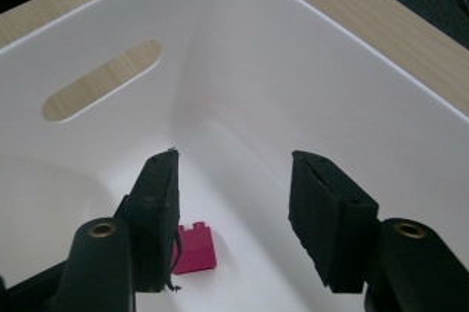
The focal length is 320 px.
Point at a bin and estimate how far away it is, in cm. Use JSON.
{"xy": [6, 177], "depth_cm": 17.6}
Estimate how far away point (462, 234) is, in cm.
15.6
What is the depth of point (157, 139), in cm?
27.5
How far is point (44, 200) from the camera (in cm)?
20.6
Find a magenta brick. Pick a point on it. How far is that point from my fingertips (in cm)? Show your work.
Where the fingertips would meet: at (232, 172), depth ≈ 11.2 cm
Magenta brick: at (198, 247), depth ≈ 22.3 cm
Ahead = object depth - fingertip depth = 22.3 - 11.2 = 11.1 cm
Right of the fingertips ≈ -1.5 cm
Down from the fingertips ≈ 5.9 cm
Straight-line distance = √(ahead² + right² + down²) = √(11.1² + (-1.5)² + 5.9²) = 12.7 cm
